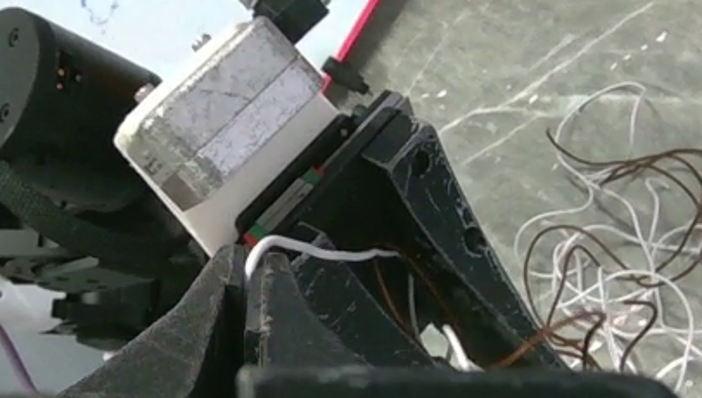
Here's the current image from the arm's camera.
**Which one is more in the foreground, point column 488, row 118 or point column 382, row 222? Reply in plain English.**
It looks like point column 382, row 222 is nearer.

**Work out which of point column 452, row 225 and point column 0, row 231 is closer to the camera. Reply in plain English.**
Point column 452, row 225, by the look of it.

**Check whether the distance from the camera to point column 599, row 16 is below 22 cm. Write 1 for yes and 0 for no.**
0

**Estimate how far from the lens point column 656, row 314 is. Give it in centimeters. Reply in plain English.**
About 42.6 cm.

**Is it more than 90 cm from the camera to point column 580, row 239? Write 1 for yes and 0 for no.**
0

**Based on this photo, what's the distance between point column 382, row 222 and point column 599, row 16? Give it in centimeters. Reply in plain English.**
That's roughly 31.7 cm.

